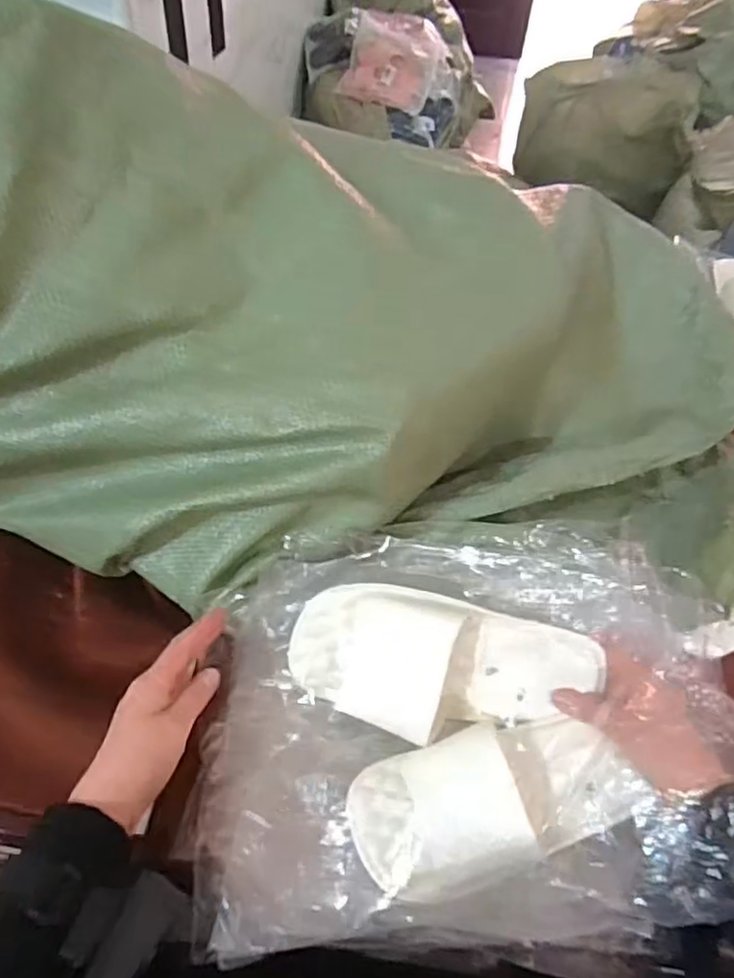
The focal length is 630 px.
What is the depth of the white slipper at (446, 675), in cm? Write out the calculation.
Edges: (303, 607), (600, 689)
True size across the view ≈ 23.5 cm
Size in the image = √((600 − 303)² + (689 − 607)²) = 308 px
Depth = focal length × true size ÷ size in the image = 630 × 23.5 ÷ 308 = 48.1 cm
